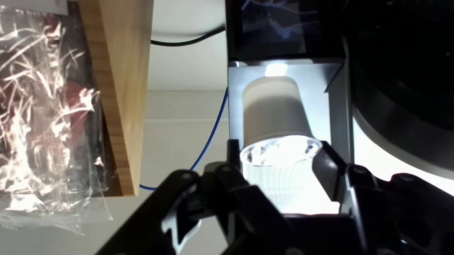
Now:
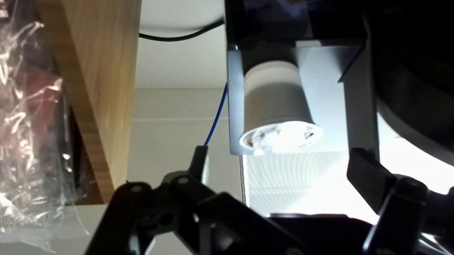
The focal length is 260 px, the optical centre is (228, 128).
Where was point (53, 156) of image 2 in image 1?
[86, 155]
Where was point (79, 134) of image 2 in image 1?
[108, 137]
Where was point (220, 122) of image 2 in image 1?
[220, 125]
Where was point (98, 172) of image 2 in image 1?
[120, 169]
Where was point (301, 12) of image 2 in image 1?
[291, 34]
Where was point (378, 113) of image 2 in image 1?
[354, 119]
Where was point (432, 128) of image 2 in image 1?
[395, 135]
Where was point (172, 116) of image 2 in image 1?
[174, 117]
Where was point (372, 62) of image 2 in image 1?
[352, 78]
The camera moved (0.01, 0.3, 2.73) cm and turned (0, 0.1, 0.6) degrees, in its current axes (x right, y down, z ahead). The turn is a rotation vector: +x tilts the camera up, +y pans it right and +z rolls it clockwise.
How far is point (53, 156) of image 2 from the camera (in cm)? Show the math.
Same point in image 1: (86, 155)
Lens distortion: small
With the camera's turn undone = (86, 155) rotated by (0, -0.1, -0.6) degrees = (86, 157)
Disparity in x = 86 − 53 = 33 px
Pixels from centre = 86 − 228 = -142 px
Depth = (focal length × move right − pixels from centre × move ahead) ÷ disparity = (260 × 0.01 − (-142) × 2.73) ÷ 33 = (2.6 − (-387.66)) ÷ 33 = 390.26 ÷ 33 = 11.8 cm
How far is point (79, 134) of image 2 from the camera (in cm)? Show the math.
Same point in image 1: (108, 137)
Lens distortion: small
With the camera's turn undone = (108, 137) rotated by (0, -0.1, -0.6) degrees = (108, 138)
Disparity in x = 108 − 79 = 29 px
Pixels from centre = 108 − 228 = -120 px
Depth = (focal length × move right − pixels from centre × move ahead) ÷ disparity = (260 × 0.01 − (-120) × 2.73) ÷ 29 = (2.6 − (-327.6)) ÷ 29 = 330.2 ÷ 29 = 11.4 cm
